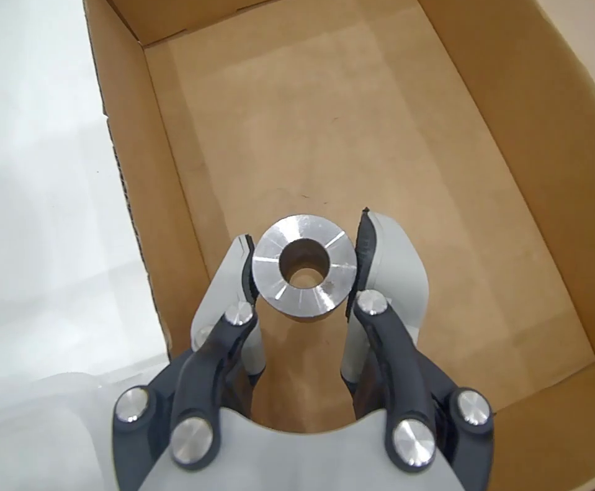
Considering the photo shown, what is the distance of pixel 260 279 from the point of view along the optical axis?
109 millimetres

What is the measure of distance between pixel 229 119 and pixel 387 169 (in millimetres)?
108

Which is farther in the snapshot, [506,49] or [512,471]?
[506,49]

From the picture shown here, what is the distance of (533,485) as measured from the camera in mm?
104

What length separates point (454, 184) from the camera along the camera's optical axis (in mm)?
177

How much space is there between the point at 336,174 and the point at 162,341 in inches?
5.76

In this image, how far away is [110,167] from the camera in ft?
0.665

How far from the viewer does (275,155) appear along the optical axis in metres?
0.189

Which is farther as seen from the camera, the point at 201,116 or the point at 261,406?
the point at 201,116

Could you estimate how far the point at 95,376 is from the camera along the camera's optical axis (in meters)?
0.183

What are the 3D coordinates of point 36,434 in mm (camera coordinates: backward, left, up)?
(-181, 160, -115)

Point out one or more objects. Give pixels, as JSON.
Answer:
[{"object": "silver metal bushing", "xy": [333, 260]}]

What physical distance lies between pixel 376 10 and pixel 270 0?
77mm

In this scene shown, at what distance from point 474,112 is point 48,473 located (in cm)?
35.0

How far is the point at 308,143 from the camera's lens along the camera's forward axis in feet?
0.619

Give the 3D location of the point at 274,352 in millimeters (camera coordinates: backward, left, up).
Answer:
(-172, 14, -61)

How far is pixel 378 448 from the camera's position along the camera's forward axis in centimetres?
5.7

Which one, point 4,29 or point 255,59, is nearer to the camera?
point 255,59
